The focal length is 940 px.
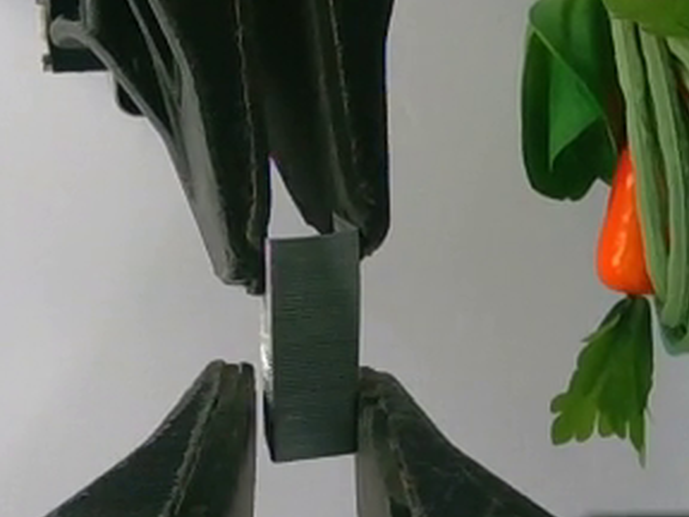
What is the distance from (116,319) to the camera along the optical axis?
70.8 centimetres

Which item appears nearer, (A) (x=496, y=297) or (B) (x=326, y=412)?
(B) (x=326, y=412)

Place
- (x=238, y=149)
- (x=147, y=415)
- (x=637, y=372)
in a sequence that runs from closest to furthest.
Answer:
(x=238, y=149) < (x=637, y=372) < (x=147, y=415)

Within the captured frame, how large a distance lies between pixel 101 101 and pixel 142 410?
9.57 inches

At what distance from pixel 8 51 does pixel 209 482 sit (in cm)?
72.4

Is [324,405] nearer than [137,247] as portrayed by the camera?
Yes

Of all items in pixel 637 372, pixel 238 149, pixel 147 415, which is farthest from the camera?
pixel 147 415

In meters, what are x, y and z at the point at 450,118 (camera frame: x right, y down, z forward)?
(0.081, -0.107, 0.725)

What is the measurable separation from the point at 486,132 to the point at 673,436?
26.3 centimetres

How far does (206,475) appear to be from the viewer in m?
0.10

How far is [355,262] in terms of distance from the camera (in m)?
0.12

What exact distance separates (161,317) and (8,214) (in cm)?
14.7

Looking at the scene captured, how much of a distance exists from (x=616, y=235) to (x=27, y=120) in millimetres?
458

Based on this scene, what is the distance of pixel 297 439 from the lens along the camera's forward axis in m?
0.13

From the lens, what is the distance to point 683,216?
46.8 cm

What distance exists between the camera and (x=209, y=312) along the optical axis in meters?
0.70

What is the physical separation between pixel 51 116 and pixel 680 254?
0.49 m

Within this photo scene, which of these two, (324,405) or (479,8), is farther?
(479,8)

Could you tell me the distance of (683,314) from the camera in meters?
0.49

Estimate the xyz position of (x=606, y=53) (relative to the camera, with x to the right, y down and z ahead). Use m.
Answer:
(0.151, -0.118, 0.548)

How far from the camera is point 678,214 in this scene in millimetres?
469

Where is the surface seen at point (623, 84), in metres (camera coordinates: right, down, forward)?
(0.143, -0.089, 0.488)

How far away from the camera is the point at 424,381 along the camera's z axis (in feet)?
2.27
